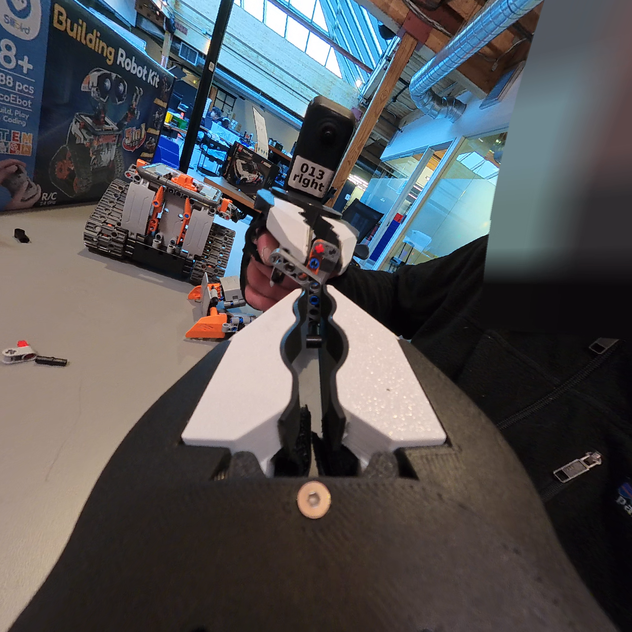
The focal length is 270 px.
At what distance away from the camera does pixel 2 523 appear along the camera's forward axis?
0.397 ft

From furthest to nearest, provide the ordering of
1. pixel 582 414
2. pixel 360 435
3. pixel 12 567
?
pixel 582 414 > pixel 12 567 > pixel 360 435

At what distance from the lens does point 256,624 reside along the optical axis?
0.120 ft

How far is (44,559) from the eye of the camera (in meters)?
0.119

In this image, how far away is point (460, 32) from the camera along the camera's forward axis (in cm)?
251.5

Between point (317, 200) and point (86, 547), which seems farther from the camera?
point (317, 200)

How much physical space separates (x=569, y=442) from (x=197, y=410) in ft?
0.959

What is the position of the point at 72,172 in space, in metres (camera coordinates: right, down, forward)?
(-0.329, -0.193, 0.358)

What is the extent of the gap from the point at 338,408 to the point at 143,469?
0.046 m

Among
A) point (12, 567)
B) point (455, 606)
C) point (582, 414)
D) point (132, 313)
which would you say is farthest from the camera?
point (132, 313)

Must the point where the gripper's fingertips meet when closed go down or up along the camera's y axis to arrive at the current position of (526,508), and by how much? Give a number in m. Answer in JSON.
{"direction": "down", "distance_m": 0.053}

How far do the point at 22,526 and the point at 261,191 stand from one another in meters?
0.246

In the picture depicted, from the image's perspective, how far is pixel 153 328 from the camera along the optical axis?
0.870 feet

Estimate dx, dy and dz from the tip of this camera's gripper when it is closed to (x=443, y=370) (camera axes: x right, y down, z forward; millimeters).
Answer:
(158, 83, 176)

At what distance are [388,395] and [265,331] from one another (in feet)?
0.161

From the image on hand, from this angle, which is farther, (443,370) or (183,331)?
(443,370)

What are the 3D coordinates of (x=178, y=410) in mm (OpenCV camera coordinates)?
(-36, 25, 70)

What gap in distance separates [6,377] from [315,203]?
26.1cm

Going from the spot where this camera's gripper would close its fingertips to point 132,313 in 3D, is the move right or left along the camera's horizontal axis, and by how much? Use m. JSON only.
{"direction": "left", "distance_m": 0.185}

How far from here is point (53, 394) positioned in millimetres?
174

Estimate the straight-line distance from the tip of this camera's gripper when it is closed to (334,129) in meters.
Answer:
0.172

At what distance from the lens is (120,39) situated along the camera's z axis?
1.088 ft

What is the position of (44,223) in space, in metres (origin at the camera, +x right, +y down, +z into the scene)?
(-0.327, -0.112, 0.319)

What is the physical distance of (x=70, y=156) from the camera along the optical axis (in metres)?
0.343

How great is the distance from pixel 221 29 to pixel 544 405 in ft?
5.916

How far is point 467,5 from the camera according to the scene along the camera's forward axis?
303.1cm

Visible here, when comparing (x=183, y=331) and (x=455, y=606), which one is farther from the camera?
(x=183, y=331)
